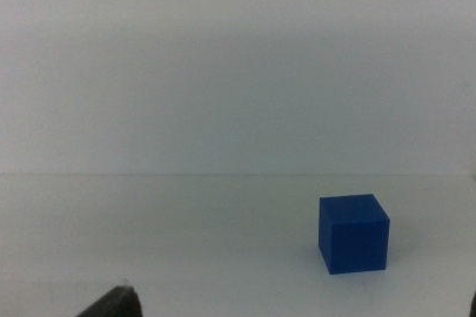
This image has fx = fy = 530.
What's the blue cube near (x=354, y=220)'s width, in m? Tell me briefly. The blue cube near (x=354, y=220) is roughly 0.060 m across.
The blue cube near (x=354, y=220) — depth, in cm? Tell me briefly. Measured from the camera, the blue cube near (x=354, y=220) is 43.9 cm away.
